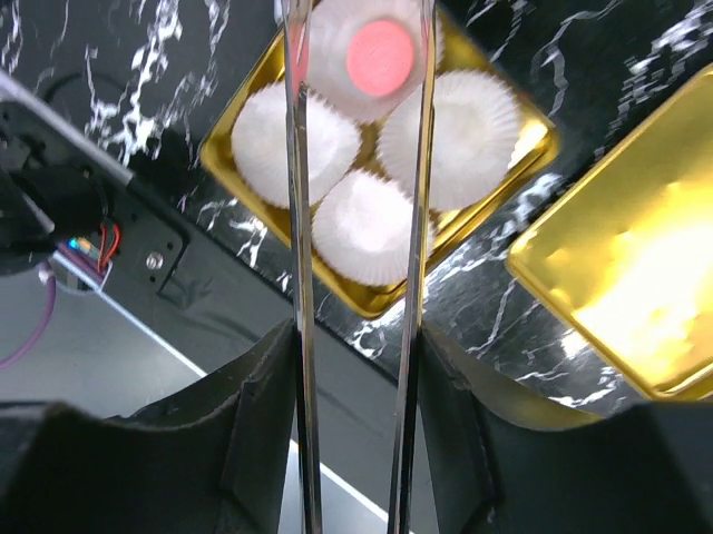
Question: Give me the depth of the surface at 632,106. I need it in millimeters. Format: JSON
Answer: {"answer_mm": 270}

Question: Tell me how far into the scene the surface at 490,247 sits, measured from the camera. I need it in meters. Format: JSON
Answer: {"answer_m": 0.319}

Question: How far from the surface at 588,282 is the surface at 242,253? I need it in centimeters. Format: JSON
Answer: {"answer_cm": 27.1}

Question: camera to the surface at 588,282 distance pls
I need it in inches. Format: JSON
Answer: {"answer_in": 12.1}

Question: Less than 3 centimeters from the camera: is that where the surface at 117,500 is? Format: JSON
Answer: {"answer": false}

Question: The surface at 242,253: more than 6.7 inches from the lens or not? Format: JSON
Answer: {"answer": true}

